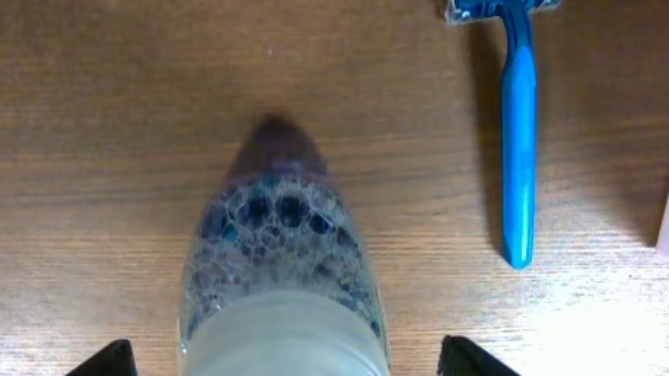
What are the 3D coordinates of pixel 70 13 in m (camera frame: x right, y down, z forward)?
(-0.103, -0.068, 0.177)

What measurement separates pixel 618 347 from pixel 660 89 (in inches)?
4.69

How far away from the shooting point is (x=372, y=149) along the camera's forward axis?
20.0 centimetres

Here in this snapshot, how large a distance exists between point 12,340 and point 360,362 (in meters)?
0.198

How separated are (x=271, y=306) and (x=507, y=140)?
138 millimetres

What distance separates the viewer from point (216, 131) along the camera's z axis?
0.630 feet

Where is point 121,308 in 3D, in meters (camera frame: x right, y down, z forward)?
(-0.096, 0.054, 0.205)

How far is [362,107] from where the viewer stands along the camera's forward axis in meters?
0.196

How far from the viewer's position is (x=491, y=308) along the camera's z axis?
222mm

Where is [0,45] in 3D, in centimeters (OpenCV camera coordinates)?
(-13.2, -5.6, 17.6)

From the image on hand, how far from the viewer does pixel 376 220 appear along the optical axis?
0.680ft

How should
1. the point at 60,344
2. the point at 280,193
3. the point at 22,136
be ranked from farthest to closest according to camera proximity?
1. the point at 60,344
2. the point at 22,136
3. the point at 280,193

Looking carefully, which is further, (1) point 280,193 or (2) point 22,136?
(2) point 22,136

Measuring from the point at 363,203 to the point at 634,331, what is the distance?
14.4 centimetres

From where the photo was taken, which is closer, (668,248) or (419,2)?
(419,2)

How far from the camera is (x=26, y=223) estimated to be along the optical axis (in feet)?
0.630

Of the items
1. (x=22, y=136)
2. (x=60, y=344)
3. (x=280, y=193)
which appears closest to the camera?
(x=280, y=193)

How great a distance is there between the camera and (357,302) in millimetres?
97

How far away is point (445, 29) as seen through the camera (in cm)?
19.2

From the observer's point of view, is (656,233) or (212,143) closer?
(212,143)

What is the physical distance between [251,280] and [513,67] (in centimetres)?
13.7

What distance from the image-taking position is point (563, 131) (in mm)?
206
